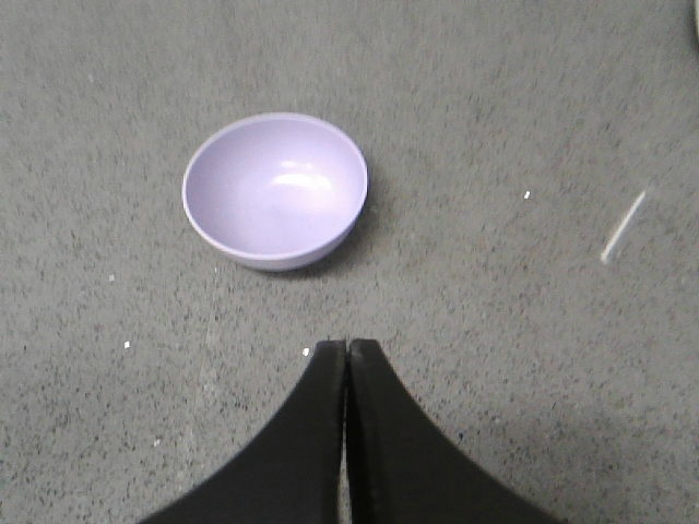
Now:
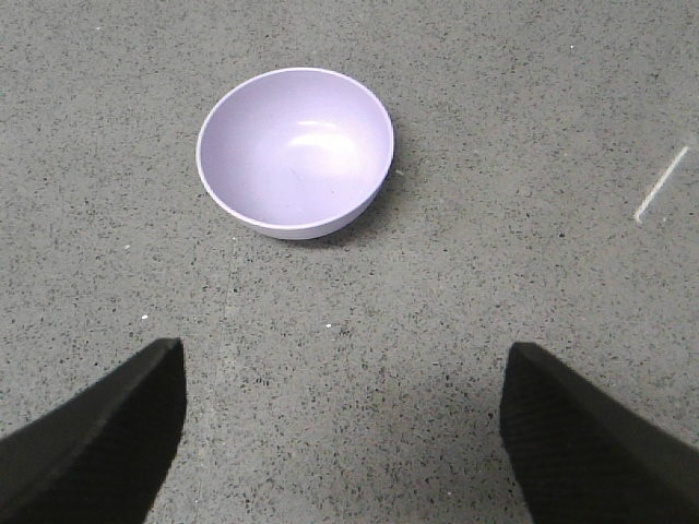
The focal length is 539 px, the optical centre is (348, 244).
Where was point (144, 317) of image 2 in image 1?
[126, 344]
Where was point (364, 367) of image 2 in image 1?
hidden
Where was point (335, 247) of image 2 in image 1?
[313, 278]
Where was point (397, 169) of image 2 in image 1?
[371, 207]
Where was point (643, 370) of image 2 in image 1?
[604, 391]
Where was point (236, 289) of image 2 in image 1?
[217, 318]
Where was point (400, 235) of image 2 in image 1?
[374, 267]
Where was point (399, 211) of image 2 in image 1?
[373, 245]
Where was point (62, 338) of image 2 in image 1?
[45, 366]
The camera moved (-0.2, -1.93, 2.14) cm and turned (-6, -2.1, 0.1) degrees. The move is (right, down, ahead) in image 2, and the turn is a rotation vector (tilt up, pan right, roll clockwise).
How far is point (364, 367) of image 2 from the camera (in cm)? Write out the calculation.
Same point in image 1: hidden, so can't triangulate
Depth by eye ≈ 35.4 cm
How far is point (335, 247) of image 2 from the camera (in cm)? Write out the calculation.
Same point in image 1: (313, 278)
Lens distortion: small
Without the rotation = (313, 278) rotated by (6, 2.1, -0.1) degrees = (333, 222)
Disparity in y = 222 − 247 = -25 px
Pixels from centre = 222 − 244 = -22 px
Depth = (focal length × move down − pixels from centre × move ahead) ÷ disparity = (539 × (-1.93) − (-22) × 2.14) ÷ (-25) = (-1040.27 − (-47.08)) ÷ (-25) = -993.19 ÷ (-25) = 39.7 cm
